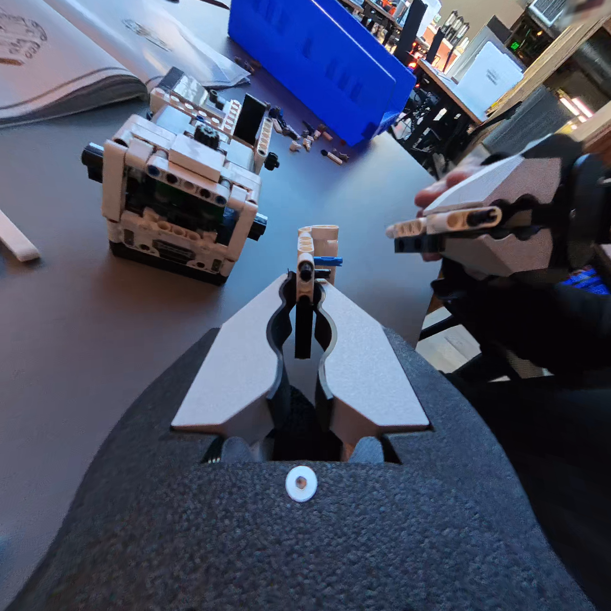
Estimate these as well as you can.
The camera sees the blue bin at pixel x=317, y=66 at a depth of 38.0 cm.
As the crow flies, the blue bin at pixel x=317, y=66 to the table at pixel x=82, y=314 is 45.6 cm.
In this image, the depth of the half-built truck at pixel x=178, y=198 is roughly 14.4 cm.
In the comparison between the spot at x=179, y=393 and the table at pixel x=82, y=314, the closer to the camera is the spot at x=179, y=393.
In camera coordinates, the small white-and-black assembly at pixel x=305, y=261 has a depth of 11.6 cm.
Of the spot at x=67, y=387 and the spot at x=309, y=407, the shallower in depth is the spot at x=67, y=387.
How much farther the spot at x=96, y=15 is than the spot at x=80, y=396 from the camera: 12.5 cm.
